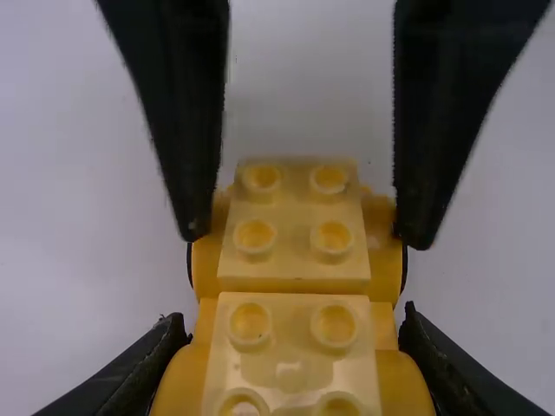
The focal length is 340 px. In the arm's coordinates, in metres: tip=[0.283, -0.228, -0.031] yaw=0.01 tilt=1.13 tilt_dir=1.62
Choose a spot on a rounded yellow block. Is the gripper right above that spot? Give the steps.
Rounded yellow block: at (290, 375)
Where the gripper would land: (286, 334)
Gap right in the picture ≈ 0.003 m
Gap up in the picture ≈ -0.018 m
Picture right, in the arm's axes = (cos(yaw), sin(yaw)) = (cos(0.01), sin(0.01)) = (1.000, 0.010)
Picture up, in the arm's axes = (-sin(yaw), cos(yaw)) = (-0.010, 1.000)
Move = gap right × picture right + gap up × picture up = 0.003 × (1.000, 0.010) + (-0.018) × (-0.010, 1.000) = (0.003, -0.018) m
Target = tip + move = (0.283, -0.228) + (0.003, -0.018) = (0.286, -0.246) m
Distance to move = √(0.003² + (-0.018)²) = 0.018 m
Lined up (within 0.02 m)? 0.018 < 0.02, so yes
